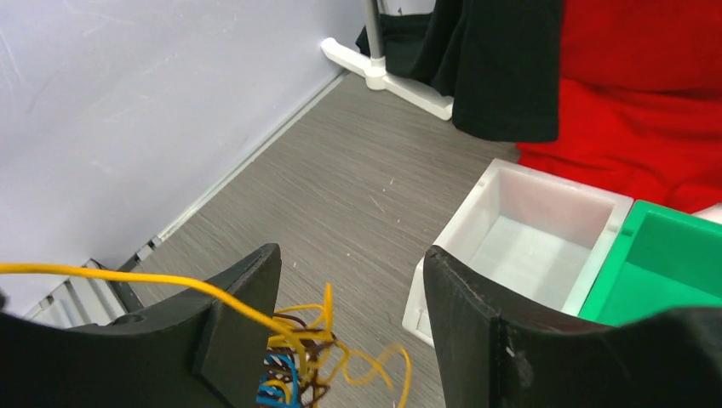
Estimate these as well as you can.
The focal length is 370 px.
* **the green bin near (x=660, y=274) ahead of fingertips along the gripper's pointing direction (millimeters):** 80
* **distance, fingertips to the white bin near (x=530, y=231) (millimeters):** 303
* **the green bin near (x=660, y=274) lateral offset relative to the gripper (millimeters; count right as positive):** 273
